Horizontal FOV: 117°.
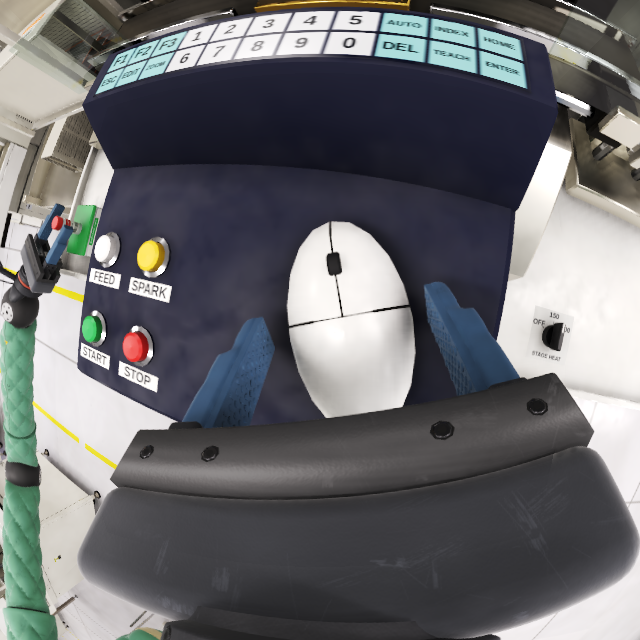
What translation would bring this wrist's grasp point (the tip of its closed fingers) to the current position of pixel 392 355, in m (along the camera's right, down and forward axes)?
(0.019, 0.016, -0.021)

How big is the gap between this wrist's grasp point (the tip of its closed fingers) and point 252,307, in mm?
56

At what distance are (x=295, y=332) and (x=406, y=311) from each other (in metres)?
0.052

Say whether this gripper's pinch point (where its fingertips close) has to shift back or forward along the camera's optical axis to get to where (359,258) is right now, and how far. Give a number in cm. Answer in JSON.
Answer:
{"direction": "back", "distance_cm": 1.8}

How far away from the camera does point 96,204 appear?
47.2 centimetres

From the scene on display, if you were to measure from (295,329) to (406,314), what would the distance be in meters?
0.051

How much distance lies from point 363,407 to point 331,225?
86 mm

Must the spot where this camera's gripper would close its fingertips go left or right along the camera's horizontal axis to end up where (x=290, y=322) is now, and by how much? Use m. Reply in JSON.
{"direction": "left", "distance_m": 0.027}

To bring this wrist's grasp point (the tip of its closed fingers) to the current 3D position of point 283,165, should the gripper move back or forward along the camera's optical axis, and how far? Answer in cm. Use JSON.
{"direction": "forward", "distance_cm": 1.9}

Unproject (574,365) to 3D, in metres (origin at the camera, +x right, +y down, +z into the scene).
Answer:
(0.339, 0.061, 0.320)

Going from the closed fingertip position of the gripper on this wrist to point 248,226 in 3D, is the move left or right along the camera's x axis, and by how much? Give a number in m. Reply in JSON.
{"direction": "left", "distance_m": 0.054}

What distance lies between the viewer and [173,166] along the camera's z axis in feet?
0.618

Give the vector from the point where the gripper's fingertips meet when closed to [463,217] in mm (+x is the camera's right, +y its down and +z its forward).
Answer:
(65, -55, 0)

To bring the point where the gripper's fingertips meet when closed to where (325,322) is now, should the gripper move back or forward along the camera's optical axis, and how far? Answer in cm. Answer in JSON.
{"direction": "back", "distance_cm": 2.0}

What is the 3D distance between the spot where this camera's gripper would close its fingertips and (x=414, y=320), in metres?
0.037

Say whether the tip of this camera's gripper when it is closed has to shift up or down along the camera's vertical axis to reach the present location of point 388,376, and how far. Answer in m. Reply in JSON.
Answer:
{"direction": "down", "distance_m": 0.025}

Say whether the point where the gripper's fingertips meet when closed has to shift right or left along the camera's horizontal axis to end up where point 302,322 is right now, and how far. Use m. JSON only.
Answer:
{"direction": "left", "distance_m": 0.020}

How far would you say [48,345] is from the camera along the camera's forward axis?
1594mm

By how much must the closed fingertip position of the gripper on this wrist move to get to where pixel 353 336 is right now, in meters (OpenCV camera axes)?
(0.001, 0.008, -0.023)

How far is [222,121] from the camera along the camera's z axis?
15.2cm
